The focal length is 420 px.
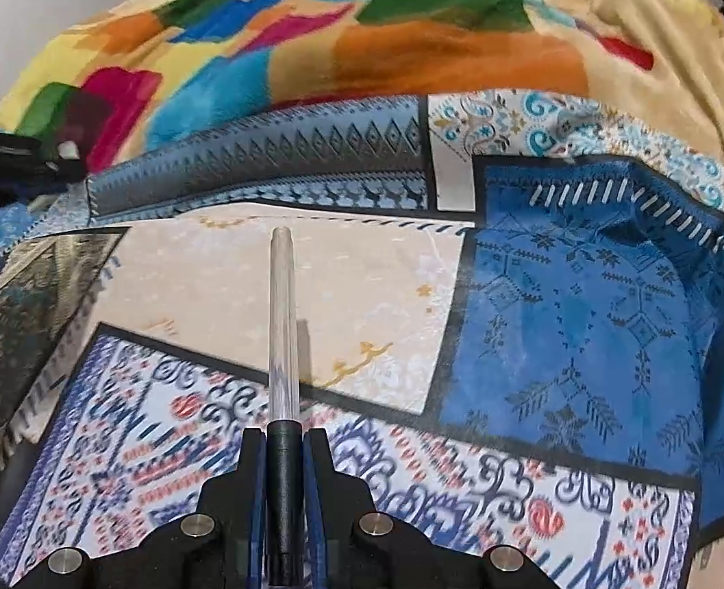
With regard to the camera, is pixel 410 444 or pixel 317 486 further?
pixel 410 444

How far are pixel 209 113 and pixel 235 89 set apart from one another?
1.26 inches

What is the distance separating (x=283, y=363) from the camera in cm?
13.2

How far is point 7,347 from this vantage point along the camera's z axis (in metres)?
0.22

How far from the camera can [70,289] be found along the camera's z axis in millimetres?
238

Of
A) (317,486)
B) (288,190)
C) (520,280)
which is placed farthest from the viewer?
(288,190)

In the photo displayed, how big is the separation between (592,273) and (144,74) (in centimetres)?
49.9

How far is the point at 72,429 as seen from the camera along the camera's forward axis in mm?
173

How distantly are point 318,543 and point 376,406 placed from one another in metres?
0.10

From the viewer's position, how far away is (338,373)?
174 mm

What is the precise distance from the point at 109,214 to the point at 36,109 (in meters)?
0.22

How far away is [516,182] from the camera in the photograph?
242mm

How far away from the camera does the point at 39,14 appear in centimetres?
88.7

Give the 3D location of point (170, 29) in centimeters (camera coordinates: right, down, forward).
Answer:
(-24.4, -38.5, 46.8)

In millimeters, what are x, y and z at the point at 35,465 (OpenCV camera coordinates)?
(-172, 90, 162)

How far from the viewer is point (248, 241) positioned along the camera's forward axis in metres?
0.22

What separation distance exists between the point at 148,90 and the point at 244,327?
1.238 feet

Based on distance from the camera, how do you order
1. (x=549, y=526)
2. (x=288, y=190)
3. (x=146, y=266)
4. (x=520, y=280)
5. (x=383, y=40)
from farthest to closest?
(x=288, y=190) → (x=383, y=40) → (x=146, y=266) → (x=520, y=280) → (x=549, y=526)

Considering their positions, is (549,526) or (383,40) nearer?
(549,526)

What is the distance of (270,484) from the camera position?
0.338ft

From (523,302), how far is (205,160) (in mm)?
267

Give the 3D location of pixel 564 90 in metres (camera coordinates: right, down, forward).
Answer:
(0.135, -0.130, 0.227)

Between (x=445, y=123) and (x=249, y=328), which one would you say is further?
(x=445, y=123)
